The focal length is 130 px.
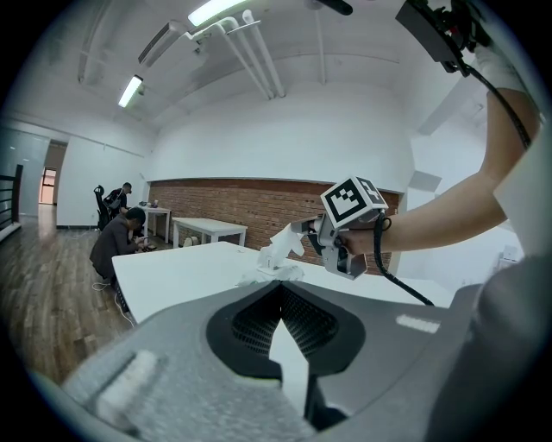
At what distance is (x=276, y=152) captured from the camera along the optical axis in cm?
152.2

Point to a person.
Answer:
(117, 246)

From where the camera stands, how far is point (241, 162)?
1.668 metres

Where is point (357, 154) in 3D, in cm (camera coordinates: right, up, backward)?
(89.8, 72.5, -124.4)

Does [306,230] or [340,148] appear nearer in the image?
[306,230]

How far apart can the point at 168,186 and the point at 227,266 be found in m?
3.150

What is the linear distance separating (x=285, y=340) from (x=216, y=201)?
81.87 inches

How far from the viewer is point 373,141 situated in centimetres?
118.0

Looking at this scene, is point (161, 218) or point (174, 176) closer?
point (174, 176)

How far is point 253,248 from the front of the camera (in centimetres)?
173.2

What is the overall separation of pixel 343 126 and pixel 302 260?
172.0cm

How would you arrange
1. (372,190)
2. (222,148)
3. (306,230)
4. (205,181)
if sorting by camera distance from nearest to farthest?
(372,190) < (306,230) < (222,148) < (205,181)

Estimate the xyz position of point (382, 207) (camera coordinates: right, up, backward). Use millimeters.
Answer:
(160, 18, -167)

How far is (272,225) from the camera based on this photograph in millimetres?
1662

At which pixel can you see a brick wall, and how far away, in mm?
[233, 205], 1841 mm

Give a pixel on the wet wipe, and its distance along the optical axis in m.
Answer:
(285, 243), 0.314 m

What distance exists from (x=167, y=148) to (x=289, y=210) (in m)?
3.210

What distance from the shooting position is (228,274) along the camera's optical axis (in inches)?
15.48

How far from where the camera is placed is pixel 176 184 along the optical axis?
90.80 inches

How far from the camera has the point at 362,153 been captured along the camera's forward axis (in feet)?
4.017
